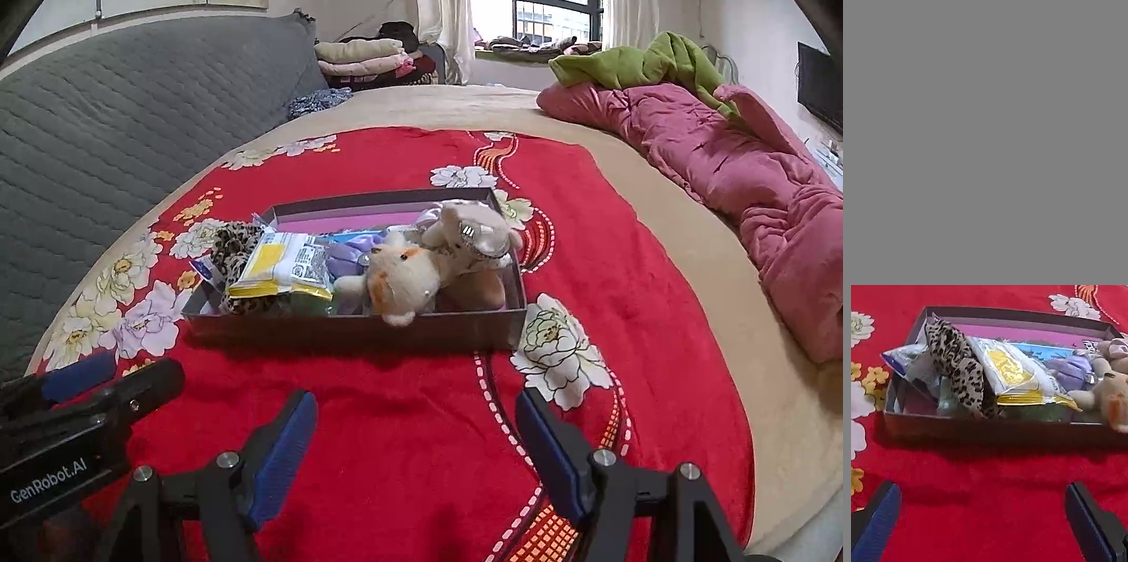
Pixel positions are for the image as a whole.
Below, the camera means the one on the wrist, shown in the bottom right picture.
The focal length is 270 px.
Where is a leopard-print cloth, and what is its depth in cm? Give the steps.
Location: (956, 367)
Endpoints: (944, 377), (978, 358)
Apparent span = √((978 - 944)² + (377 - 358)²) = 39 px
Real span ≈ 3.5 cm
Distance = focal length · real span / apparent span = 270 · 3.5 / 39 = 24.2 cm
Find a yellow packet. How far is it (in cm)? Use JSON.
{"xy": [1017, 372], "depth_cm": 21.7}
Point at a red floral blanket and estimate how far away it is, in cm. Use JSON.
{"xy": [968, 476], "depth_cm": 22.2}
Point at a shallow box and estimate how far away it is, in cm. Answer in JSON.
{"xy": [1024, 429], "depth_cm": 22.8}
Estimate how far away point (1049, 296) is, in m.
0.488
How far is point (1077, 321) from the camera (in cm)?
39.3
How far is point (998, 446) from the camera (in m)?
0.242
